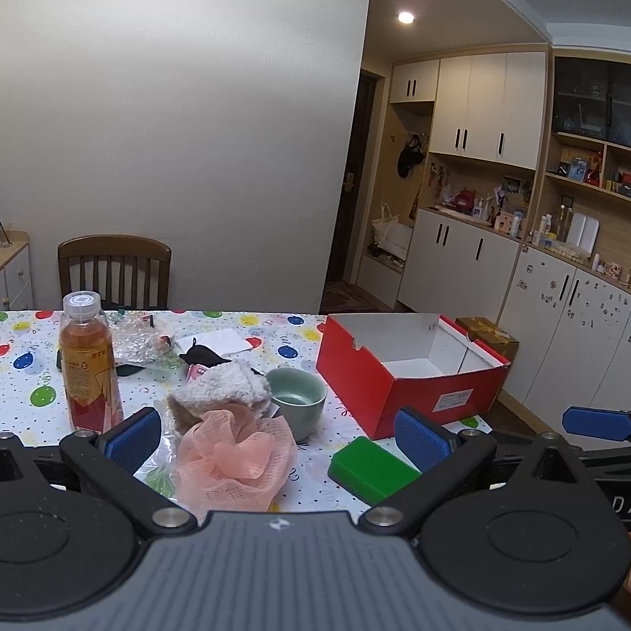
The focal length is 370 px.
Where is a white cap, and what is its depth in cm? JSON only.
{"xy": [81, 305], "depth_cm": 35.4}
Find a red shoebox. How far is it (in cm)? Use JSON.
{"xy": [440, 353], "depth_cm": 73.0}
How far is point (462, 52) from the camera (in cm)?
190.6
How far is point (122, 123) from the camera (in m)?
1.095
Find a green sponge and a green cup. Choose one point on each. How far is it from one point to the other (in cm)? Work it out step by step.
Green sponge: pixel (369, 472), depth ≈ 40.5 cm
Green cup: pixel (299, 393), depth ≈ 52.3 cm
Gap across the image ≈ 11.1 cm
Depth gap = 52.3 - 40.5 = 11.8 cm
Straight-line distance = sqrt(gap across the image^2 + depth gap^2) = sqrt(11.1^2 + 11.8^2) = 16.2 cm
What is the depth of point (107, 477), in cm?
7.1
